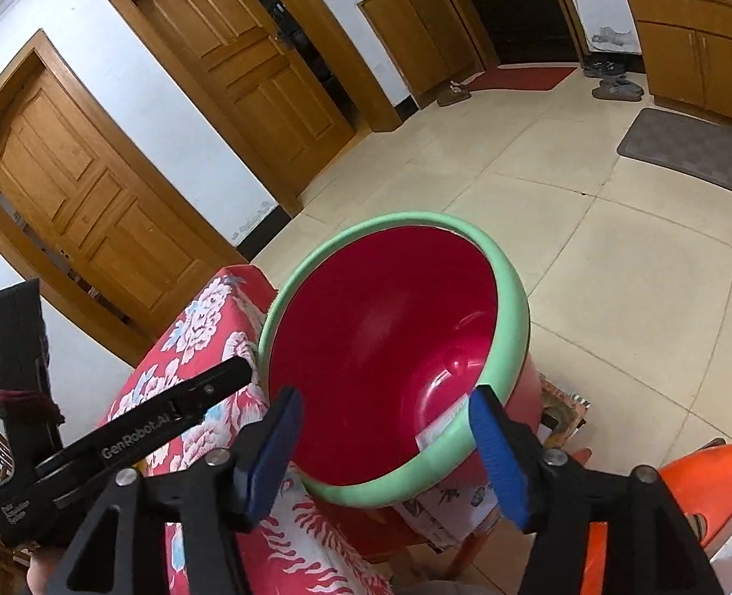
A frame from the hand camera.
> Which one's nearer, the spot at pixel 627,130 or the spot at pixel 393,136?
the spot at pixel 627,130
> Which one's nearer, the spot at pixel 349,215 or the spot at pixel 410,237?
the spot at pixel 410,237
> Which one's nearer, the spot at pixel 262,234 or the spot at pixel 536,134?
the spot at pixel 536,134
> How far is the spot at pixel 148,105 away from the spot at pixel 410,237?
1.76 m
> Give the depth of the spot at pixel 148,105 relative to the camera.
1.25 m
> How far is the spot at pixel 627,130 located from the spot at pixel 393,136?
1.40 m
